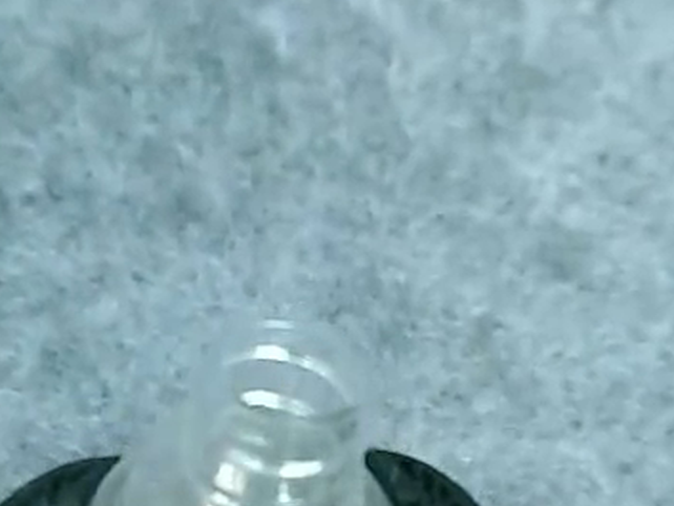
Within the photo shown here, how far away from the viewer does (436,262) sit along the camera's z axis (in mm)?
117

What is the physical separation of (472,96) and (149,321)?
5.4 cm

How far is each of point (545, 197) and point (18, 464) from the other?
0.300 feet

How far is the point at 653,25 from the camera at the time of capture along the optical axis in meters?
0.104

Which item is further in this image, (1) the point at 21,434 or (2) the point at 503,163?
(1) the point at 21,434

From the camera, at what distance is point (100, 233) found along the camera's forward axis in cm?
11.7

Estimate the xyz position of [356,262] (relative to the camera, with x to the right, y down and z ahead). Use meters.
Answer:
(0.003, 0.001, 0.117)

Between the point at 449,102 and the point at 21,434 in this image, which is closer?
the point at 449,102

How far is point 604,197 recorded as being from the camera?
0.368 feet

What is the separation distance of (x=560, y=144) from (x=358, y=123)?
0.025m

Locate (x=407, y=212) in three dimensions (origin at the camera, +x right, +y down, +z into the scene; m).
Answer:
(0.009, -0.005, 0.114)

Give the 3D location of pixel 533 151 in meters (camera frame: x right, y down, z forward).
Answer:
(0.024, -0.012, 0.110)

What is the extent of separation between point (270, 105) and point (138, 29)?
0.018 metres

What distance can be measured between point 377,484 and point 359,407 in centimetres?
1.3

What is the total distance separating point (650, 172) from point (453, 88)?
27mm

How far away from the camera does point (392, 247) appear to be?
0.116 meters

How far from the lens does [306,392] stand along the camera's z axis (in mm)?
118

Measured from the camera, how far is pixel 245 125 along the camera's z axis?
4.33 inches

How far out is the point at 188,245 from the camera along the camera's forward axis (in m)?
0.117

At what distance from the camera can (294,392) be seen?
11.8cm

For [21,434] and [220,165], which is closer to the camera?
[220,165]
